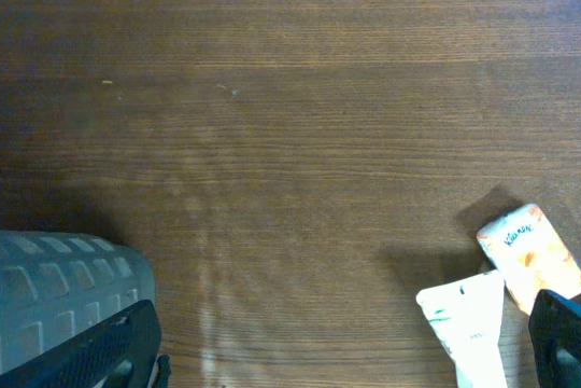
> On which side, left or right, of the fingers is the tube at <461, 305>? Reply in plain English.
From the hand's current position, the tube at <461, 305> is to the right.
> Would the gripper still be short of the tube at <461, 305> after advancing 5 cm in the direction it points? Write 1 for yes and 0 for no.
1
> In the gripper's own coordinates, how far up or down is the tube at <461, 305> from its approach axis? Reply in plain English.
The up/down offset of the tube at <461, 305> from the tool axis, in gripper coordinates, is 12.0 cm down.
